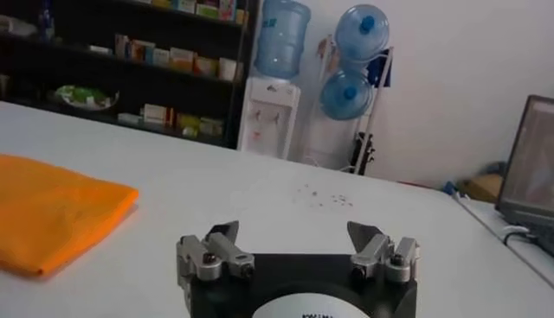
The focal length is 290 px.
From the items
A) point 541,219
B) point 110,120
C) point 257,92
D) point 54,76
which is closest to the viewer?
point 541,219

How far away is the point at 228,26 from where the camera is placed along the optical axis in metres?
1.726

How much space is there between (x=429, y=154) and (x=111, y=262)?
80.91 inches

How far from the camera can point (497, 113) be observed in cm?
184.1

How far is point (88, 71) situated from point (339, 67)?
1615mm

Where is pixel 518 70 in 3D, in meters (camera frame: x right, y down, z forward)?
(1.470, -0.565, 1.750)

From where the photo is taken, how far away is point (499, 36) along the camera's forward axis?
1.694 m

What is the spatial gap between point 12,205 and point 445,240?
616 mm

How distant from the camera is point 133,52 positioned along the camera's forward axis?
176.7 cm

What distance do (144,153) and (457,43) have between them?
1.901 metres

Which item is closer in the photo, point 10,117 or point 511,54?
point 10,117

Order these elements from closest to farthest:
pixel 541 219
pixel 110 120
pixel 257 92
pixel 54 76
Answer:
pixel 541 219
pixel 257 92
pixel 110 120
pixel 54 76

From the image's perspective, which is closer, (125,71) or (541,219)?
(541,219)

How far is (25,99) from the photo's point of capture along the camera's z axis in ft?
5.664

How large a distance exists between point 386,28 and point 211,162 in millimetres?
1210

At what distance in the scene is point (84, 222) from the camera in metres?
0.325

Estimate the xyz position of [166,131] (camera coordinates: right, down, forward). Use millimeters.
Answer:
(-694, -186, 1747)

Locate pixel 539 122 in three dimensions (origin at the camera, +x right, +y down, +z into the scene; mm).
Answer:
(531, -82, 582)

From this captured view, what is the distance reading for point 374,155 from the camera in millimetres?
1975

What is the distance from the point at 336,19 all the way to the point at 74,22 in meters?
1.634

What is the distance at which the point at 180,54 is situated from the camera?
67.94 inches

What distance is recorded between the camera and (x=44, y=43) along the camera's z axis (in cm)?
161.4
